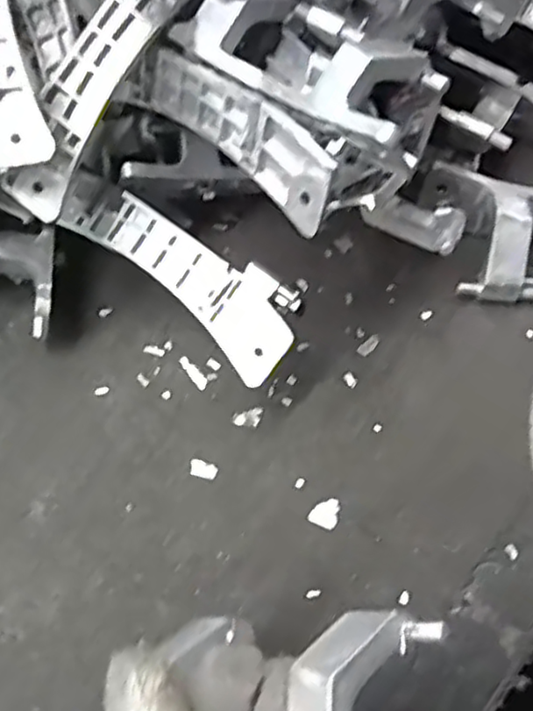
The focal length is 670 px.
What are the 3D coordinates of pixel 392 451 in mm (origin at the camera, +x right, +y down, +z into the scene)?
(59, 46, 320)

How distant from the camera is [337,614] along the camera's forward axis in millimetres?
285

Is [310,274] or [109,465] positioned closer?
[109,465]

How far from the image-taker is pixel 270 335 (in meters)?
0.30

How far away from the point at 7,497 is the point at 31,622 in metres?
0.06

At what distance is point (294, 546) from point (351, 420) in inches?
2.64

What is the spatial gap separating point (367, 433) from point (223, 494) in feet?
0.25

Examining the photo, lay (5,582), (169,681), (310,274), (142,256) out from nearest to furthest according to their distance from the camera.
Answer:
1. (169,681)
2. (5,582)
3. (142,256)
4. (310,274)

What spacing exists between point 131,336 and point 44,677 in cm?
16.5

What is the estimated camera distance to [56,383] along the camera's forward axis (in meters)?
0.33

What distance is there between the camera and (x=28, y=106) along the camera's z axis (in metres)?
0.26

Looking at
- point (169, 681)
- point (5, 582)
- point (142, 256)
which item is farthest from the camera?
point (142, 256)

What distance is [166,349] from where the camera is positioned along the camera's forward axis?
0.34m

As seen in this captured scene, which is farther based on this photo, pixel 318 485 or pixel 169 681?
pixel 318 485

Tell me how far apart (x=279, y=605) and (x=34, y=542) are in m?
0.12

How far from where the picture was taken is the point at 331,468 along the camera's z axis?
12.37 inches

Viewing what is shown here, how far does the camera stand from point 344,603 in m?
0.29

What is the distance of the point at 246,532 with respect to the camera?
0.982ft

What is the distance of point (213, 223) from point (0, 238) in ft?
0.36

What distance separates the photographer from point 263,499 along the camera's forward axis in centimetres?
30.7

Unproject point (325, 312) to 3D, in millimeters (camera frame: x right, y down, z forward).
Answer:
(30, -21, 354)

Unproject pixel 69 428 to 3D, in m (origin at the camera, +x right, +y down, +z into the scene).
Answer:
(-0.095, 0.036, 0.320)
